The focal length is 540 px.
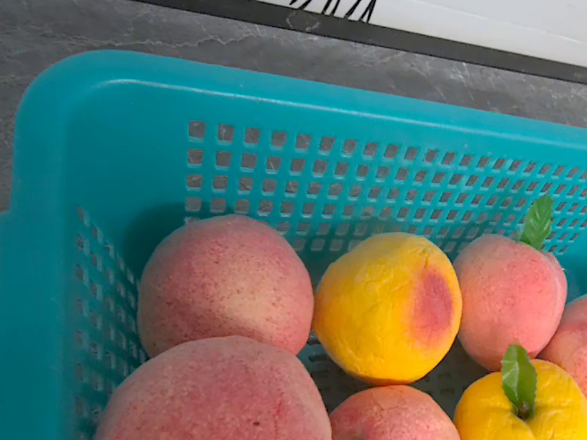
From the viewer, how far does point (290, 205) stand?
0.930 feet

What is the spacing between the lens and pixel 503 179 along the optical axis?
0.946 feet

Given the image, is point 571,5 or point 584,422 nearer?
point 584,422

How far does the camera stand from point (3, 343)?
0.179 m

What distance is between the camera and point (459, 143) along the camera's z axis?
10.40 inches

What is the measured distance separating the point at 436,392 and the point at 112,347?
17.3 cm

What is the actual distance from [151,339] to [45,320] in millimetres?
60

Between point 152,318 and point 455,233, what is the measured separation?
0.174 meters

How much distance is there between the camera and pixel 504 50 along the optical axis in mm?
485

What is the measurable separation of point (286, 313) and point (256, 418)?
2.70 inches

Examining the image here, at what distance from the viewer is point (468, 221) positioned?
312 mm

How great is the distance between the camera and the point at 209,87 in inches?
9.23

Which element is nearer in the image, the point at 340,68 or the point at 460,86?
the point at 340,68

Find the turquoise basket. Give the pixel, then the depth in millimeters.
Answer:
(362, 99), 250 millimeters

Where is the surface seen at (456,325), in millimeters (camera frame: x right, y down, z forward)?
(82, 50, 260)

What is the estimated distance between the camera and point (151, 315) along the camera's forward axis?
238 mm

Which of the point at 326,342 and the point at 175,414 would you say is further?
the point at 326,342

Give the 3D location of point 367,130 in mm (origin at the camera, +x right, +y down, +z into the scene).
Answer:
(35, -38, 253)
